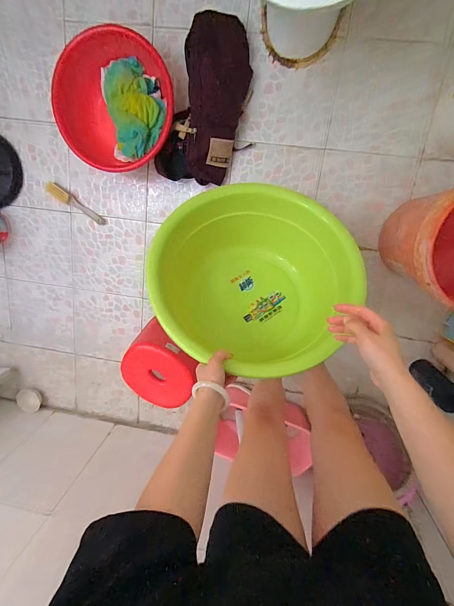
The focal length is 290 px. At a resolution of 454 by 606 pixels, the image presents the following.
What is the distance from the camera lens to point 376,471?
581mm

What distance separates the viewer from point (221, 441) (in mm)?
1160

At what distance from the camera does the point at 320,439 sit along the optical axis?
67.1cm

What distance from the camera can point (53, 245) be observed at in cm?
114.4

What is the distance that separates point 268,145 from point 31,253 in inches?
38.94

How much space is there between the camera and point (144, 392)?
3.375 ft

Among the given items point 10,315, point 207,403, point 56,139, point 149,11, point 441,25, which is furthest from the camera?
point 10,315

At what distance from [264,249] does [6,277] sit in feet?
3.55

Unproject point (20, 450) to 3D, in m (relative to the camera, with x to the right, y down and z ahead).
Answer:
(-0.857, 0.610, 1.203)

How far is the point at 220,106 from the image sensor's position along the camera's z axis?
851 mm

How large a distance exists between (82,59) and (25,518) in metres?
1.33

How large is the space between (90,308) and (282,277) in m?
0.82

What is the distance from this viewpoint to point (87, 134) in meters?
0.95

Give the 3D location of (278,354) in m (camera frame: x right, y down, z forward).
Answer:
(0.141, 0.142, 0.801)

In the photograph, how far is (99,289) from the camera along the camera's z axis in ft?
3.85

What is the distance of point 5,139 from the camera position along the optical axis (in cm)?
102.5

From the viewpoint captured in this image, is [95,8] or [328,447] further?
[95,8]

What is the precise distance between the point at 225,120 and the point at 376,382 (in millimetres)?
841

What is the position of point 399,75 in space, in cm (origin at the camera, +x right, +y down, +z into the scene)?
(49.3, -64.8, 82.8)

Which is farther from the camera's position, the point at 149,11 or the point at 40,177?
the point at 40,177

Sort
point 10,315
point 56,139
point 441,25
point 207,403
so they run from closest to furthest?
1. point 207,403
2. point 441,25
3. point 56,139
4. point 10,315

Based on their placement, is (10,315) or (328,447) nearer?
(328,447)

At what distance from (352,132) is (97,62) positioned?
80.8 centimetres
